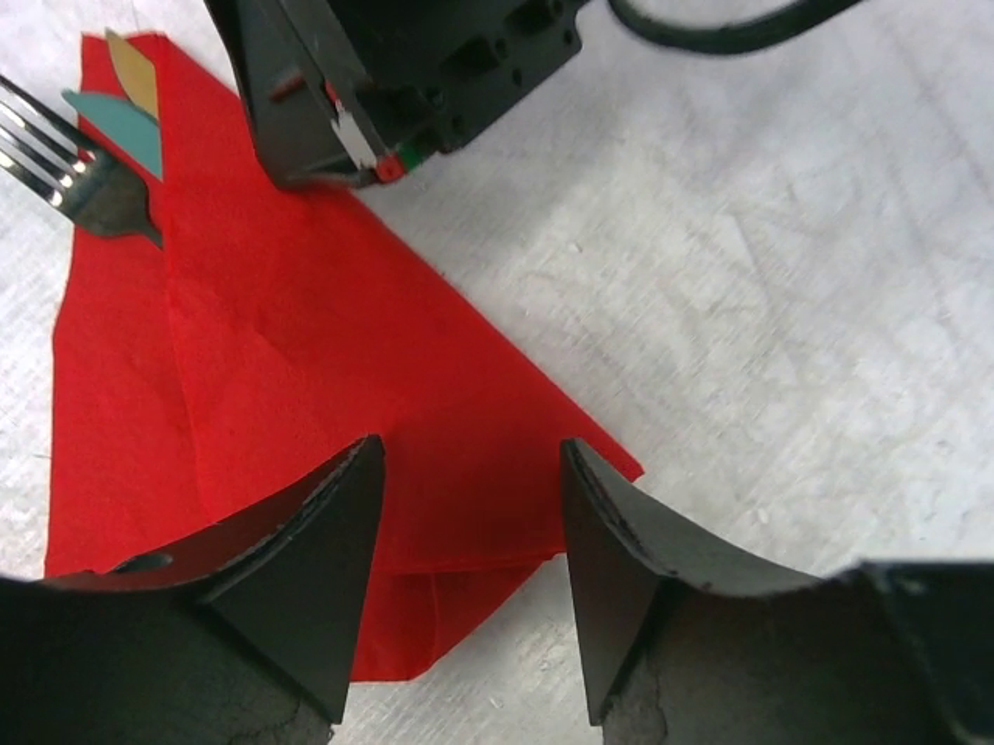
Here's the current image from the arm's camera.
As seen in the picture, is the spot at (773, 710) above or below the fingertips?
below

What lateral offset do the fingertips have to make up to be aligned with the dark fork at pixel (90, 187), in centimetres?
11.8 to the left

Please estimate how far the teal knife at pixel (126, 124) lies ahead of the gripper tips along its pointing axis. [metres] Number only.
0.097

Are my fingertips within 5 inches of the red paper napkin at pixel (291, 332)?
yes

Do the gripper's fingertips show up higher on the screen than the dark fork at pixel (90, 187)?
no

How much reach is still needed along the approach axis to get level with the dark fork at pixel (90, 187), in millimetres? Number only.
78

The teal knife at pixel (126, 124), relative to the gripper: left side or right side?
left

